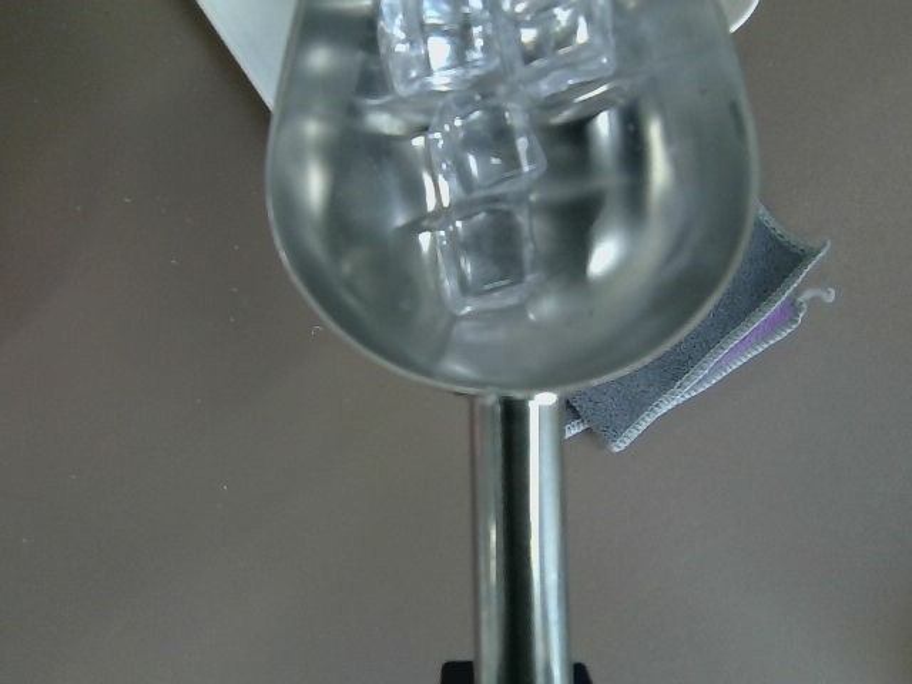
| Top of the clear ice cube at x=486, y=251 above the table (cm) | 17.2 |
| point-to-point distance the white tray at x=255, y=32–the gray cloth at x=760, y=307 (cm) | 25.8 |
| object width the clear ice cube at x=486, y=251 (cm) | 2.0 |
